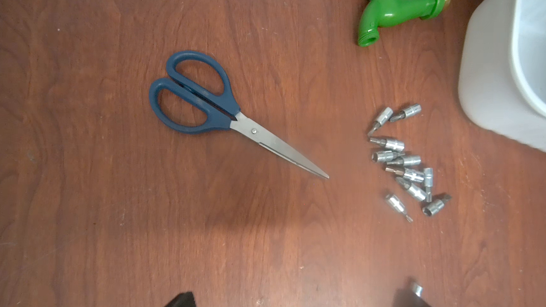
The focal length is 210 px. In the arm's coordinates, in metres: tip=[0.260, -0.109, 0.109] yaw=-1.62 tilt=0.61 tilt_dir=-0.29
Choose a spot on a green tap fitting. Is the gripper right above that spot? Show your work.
Green tap fitting: at (390, 9)
Going straight down, the gripper lands at: (279, 250)
Error right in the image ≈ 0.104 m
Error up in the image ≈ 0.213 m
Image right, in the arm's axes = (cos(yaw), sin(yaw)) = (cos(-1.62), sin(-1.62)) = (-0.049, -0.999)
Image up, in the arm's axes = (-sin(yaw), cos(yaw)) = (0.999, -0.049)
Move = error right × image right + error up × image up = 0.104 × (-0.049, -0.999) + 0.213 × (0.999, -0.049) = (0.208, -0.114) m
Target = tip + move = (0.260, -0.109) + (0.208, -0.114) = (0.468, -0.223) m
Distance to move = √(0.208² + (-0.114)²) = 0.237 m
Lined up (within 0.02 m)? 0.237 ≥ 0.02, so no
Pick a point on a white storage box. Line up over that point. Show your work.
White storage box: at (534, 47)
Going straight down, the gripper lands at: (279, 250)
Error right in the image ≈ 0.303 m
Error up in the image ≈ 0.212 m
Image right, in the arm's axes = (cos(yaw), sin(yaw)) = (cos(-1.62), sin(-1.62)) = (-0.049, -0.999)
Image up, in the arm's axes = (-sin(yaw), cos(yaw)) = (0.999, -0.049)
Move = error right × image right + error up × image up = 0.303 × (-0.049, -0.999) + 0.212 × (0.999, -0.049) = (0.197, -0.313) m
Target = tip + move = (0.260, -0.109) + (0.197, -0.313) = (0.457, -0.422) m
Distance to move = √(0.197² + (-0.313)²) = 0.370 m
Lined up already (within 0.02 m)? 0.370 ≥ 0.02, so no
